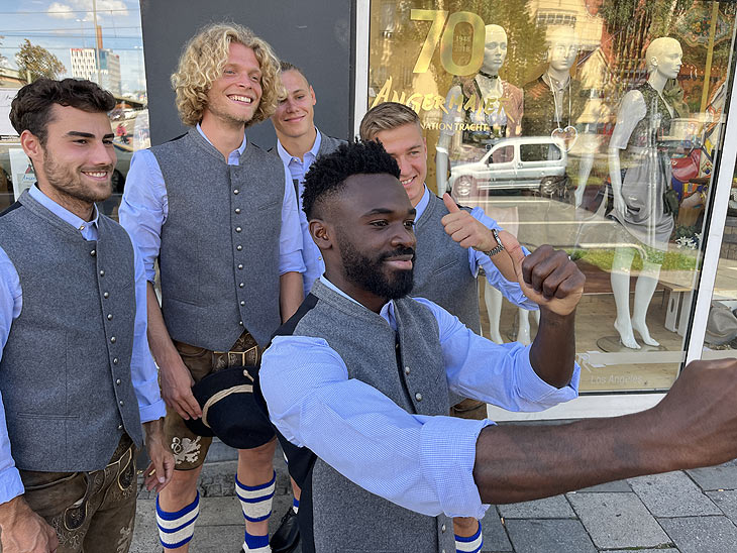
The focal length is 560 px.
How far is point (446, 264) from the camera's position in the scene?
2049 mm

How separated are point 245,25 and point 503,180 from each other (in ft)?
6.55

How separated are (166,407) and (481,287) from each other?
2.66 metres

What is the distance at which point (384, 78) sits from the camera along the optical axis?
358 cm

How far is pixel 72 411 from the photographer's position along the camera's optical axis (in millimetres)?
1587

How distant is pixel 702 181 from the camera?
3996mm

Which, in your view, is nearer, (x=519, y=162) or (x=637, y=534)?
(x=637, y=534)

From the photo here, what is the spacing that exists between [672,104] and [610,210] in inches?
32.9

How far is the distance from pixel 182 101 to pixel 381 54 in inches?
69.1

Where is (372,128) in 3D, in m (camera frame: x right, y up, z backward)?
(0.01, 0.55, -2.09)

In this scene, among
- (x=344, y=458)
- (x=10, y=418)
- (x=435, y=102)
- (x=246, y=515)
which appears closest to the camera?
(x=344, y=458)

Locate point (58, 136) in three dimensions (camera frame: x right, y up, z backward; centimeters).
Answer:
(-87, 39, -157)

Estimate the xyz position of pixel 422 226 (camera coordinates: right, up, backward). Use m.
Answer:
(0.20, 0.18, -2.07)

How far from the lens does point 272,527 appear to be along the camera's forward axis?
284 cm

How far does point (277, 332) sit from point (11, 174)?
297 centimetres

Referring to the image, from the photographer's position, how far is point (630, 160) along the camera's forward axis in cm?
405

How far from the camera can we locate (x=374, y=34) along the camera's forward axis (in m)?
3.47

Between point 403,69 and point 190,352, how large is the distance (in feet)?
7.73

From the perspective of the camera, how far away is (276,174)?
232 centimetres

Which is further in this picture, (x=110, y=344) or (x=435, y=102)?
(x=435, y=102)

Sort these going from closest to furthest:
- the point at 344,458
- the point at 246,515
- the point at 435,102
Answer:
the point at 344,458 < the point at 246,515 < the point at 435,102

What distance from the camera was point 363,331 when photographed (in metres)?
1.18

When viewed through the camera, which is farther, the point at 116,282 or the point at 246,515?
the point at 246,515
